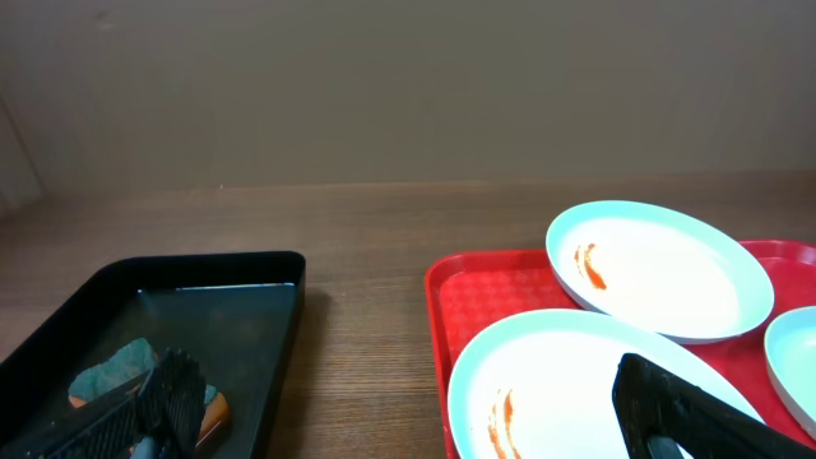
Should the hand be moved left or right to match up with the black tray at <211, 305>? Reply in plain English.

Left, that's it.

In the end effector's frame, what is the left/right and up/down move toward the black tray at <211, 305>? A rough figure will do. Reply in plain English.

It's 179 mm to the left and 152 mm down.

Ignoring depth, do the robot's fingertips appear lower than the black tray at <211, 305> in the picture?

Yes.

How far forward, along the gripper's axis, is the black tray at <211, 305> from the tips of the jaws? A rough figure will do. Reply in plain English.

233 mm along the approach axis.

